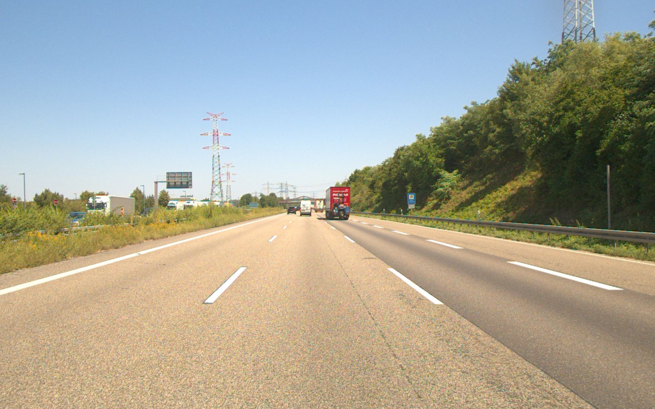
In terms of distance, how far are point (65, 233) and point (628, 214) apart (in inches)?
940

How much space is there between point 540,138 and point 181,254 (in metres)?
25.4

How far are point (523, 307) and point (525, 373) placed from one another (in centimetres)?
414

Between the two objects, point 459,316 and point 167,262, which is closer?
point 459,316

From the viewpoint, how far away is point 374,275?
1414 cm

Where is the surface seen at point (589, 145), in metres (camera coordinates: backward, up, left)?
(-34.05, 3.03, -14.18)

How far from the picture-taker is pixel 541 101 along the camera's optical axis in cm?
4253

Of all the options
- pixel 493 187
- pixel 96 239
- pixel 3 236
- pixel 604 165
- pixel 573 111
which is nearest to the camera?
pixel 3 236

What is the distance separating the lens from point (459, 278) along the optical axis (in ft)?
44.4

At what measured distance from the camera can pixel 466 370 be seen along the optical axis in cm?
595

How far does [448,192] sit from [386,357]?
66.7 metres

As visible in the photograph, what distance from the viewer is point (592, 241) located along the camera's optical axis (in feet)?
77.5

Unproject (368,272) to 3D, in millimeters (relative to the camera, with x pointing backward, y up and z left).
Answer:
(-14677, -1522, -955)

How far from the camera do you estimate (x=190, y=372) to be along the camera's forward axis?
5.77m

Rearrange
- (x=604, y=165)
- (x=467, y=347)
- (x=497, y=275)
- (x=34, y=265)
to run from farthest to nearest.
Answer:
1. (x=604, y=165)
2. (x=34, y=265)
3. (x=497, y=275)
4. (x=467, y=347)

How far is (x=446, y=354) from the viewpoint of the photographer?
21.7 ft

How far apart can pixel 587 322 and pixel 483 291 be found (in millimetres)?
3047

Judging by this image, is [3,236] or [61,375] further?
[3,236]

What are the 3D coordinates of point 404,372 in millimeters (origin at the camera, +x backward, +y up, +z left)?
(-5816, -1485, -720)

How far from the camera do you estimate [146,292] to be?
11105 mm

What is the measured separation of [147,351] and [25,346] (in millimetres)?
1384

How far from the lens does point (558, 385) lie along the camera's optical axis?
17.9ft

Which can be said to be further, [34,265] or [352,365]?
[34,265]
